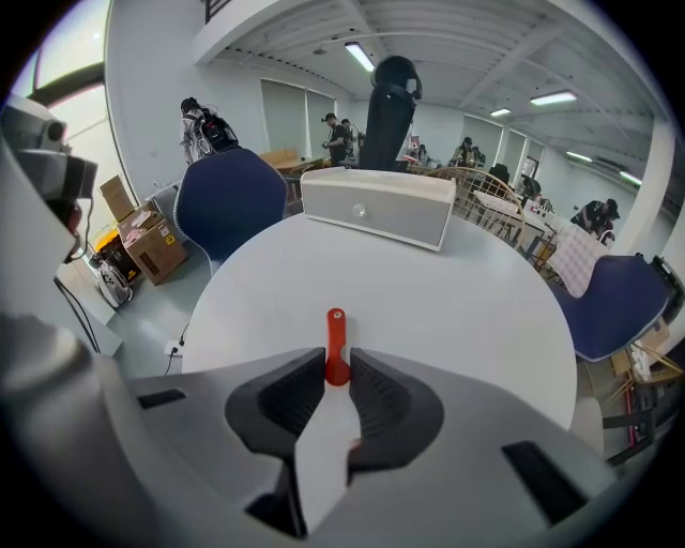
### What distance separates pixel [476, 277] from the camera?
Close to 166 mm.

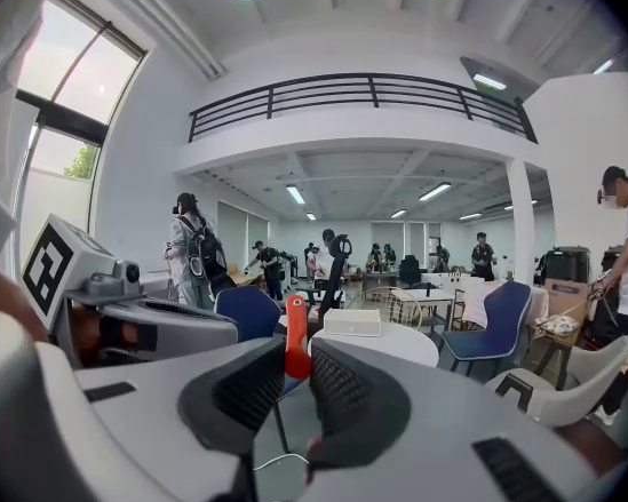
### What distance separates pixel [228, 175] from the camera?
Close to 3218 mm.

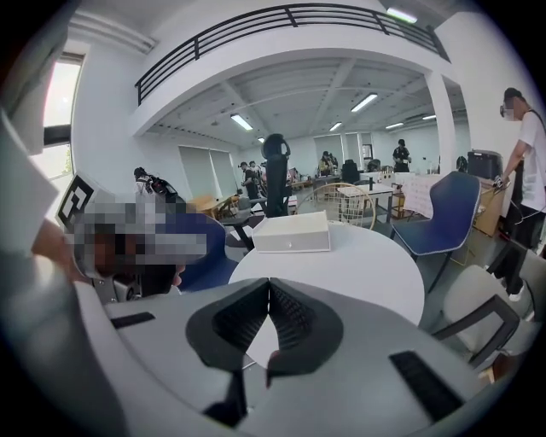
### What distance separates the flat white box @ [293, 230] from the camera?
Close to 378 mm.

